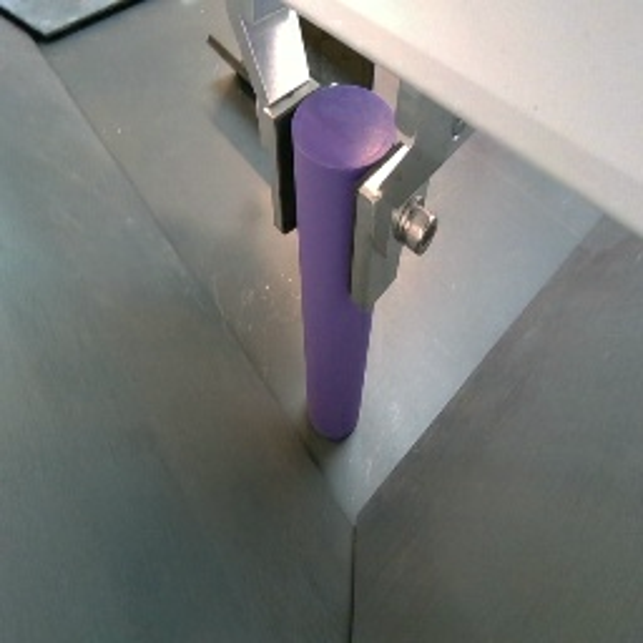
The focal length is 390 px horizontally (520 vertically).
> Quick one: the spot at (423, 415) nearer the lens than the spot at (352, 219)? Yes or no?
No
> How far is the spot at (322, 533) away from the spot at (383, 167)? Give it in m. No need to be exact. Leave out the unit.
0.13
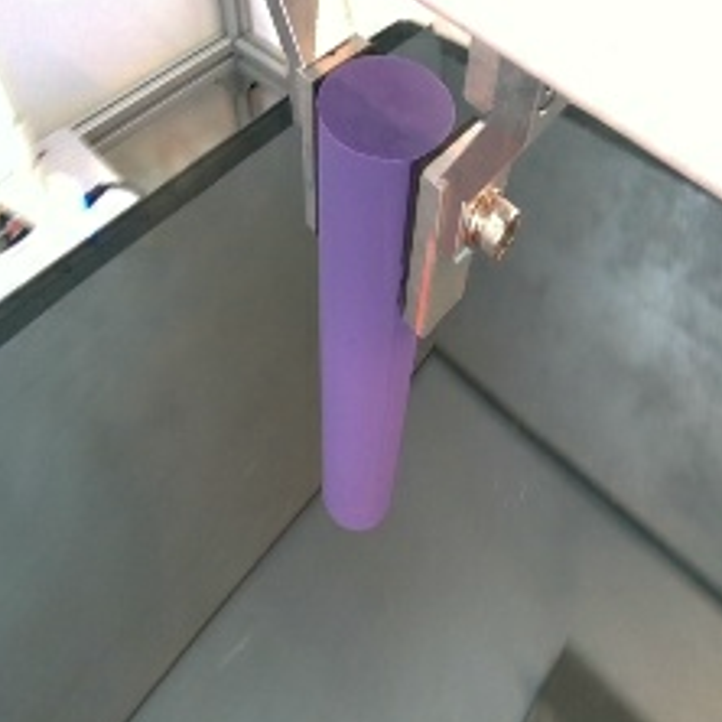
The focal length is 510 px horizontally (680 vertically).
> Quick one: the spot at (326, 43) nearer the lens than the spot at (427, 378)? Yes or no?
Yes
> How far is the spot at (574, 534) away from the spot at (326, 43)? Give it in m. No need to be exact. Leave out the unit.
0.40
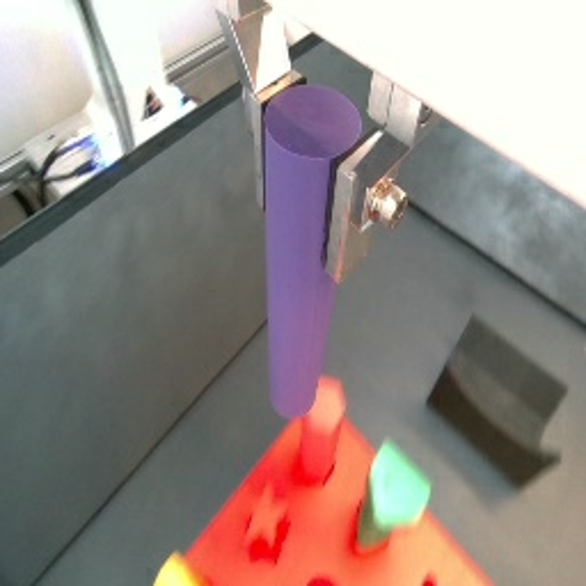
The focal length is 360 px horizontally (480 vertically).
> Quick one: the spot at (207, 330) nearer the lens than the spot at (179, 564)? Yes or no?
No
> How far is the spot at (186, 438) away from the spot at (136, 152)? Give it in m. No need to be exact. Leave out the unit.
0.27
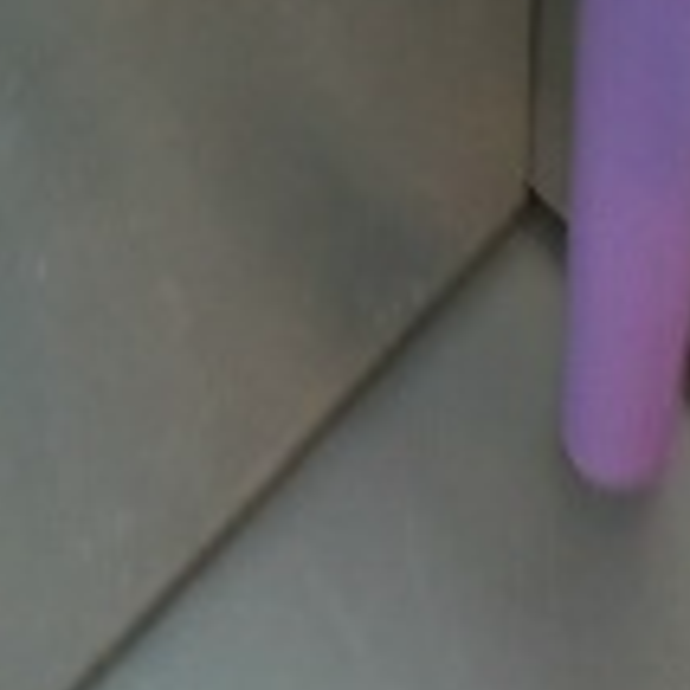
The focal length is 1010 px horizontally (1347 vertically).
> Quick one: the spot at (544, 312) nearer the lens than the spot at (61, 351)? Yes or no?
No
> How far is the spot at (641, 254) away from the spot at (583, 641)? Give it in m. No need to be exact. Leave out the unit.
0.09
